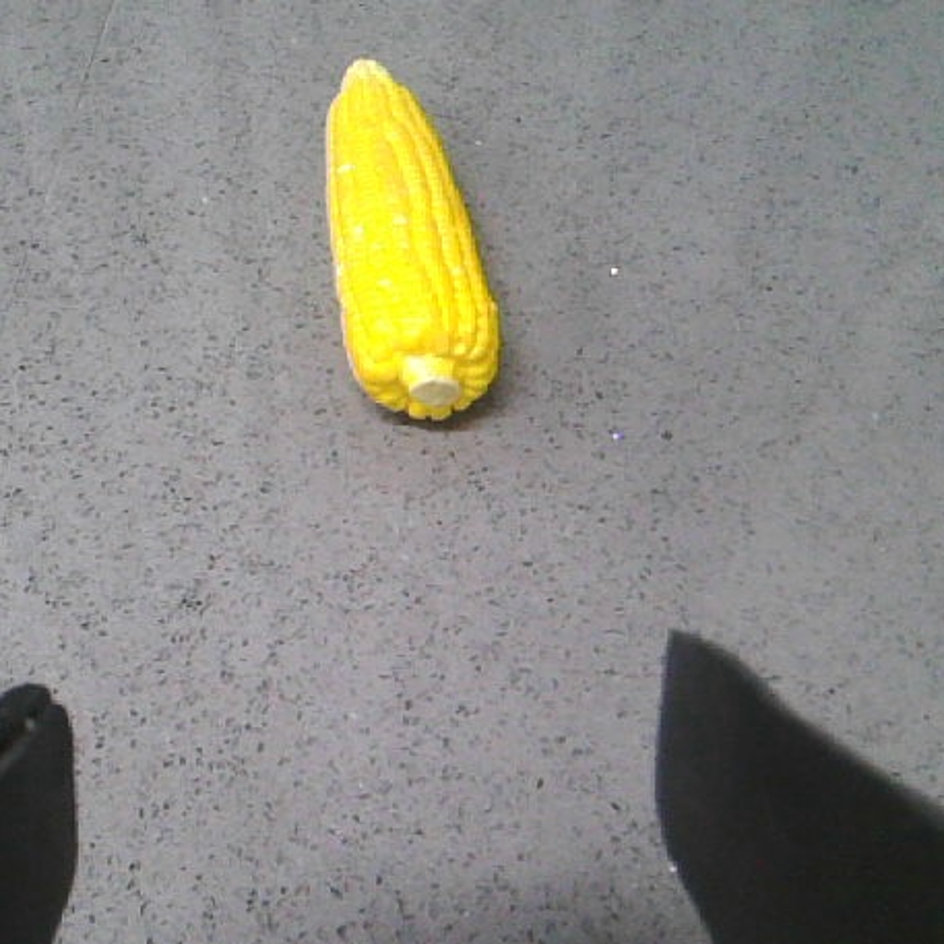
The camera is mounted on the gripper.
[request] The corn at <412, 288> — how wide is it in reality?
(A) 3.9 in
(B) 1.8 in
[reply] B
